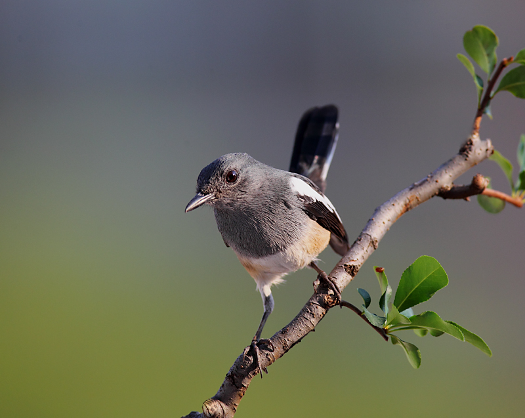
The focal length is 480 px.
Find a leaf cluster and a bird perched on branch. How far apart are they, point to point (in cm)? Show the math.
Leaf cluster: at (410, 297), depth ~ 25.3 cm
Bird perched on branch: at (277, 207), depth ~ 27.9 cm
Offset in the image plane ~ 8.3 cm
Depth offset = 27.9 - 25.3 = 2.6 cm
Distance = sqrt(offset in the image plane**2 + depth offset**2) = sqrt(8.3**2 + 2.6**2) = 8.7 cm
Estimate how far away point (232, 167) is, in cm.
24.4
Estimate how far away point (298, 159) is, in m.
0.329
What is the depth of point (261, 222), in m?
0.273
